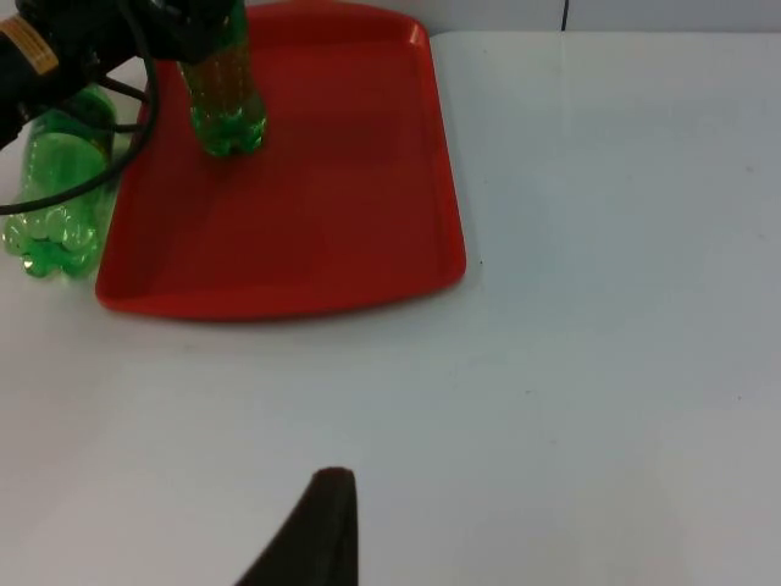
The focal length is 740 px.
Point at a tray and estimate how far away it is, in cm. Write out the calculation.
Pixel: (328, 183)
Edge pixels: (120, 188), (444, 134)
Apparent size = √((444 - 120)² + (188 - 134)²) = 328 px
Actual size ≈ 25.9 cm
Distance from the camera = focal length · actual size / apparent size = 740 · 25.9 / 328 = 58.4 cm
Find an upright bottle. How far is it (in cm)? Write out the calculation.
Pixel: (222, 92)
Edge pixels: (188, 87), (252, 75)
Apparent size = √((252 - 188)² + (87 - 75)²) = 65 px
Actual size ≈ 4.9 cm
Distance from the camera = focal length · actual size / apparent size = 740 · 4.9 / 65 = 55.8 cm
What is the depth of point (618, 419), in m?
0.441
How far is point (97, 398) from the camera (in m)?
0.466
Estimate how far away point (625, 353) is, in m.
0.472
